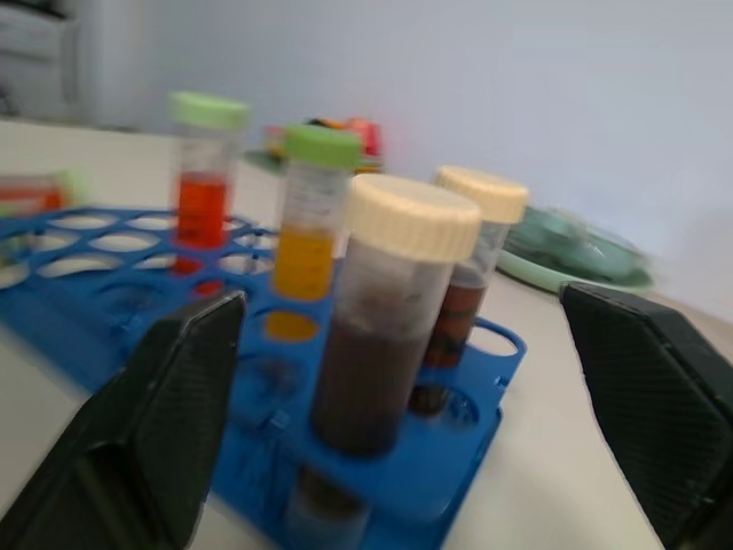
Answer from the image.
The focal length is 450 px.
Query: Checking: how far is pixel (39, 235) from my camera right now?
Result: 9 inches
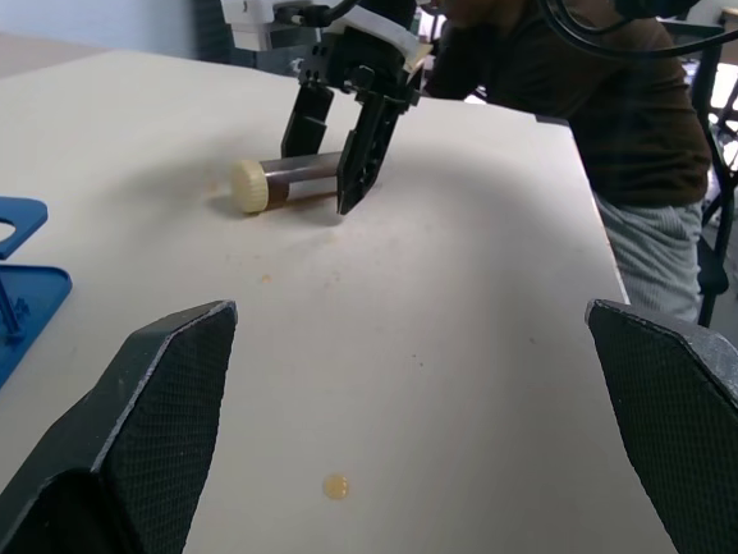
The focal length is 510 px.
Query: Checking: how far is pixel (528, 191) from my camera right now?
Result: 16 inches
